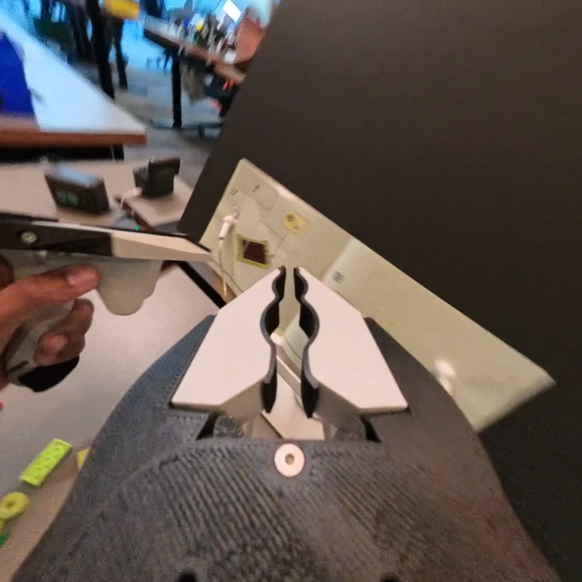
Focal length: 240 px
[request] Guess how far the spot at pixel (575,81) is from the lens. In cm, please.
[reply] About 11.6 cm
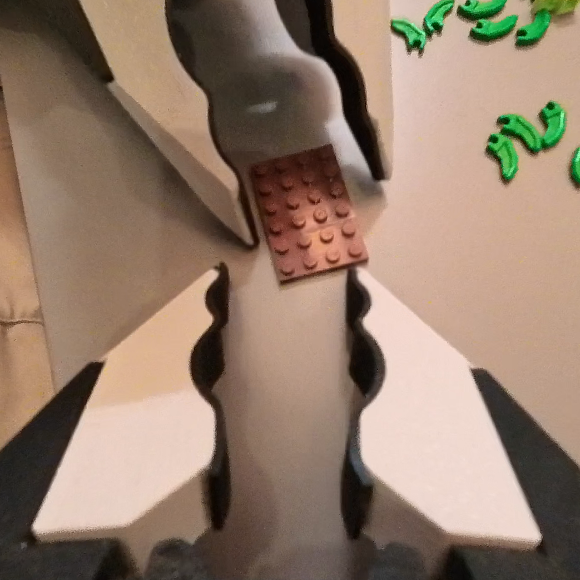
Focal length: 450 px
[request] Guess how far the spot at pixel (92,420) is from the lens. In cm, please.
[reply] About 7.8 cm
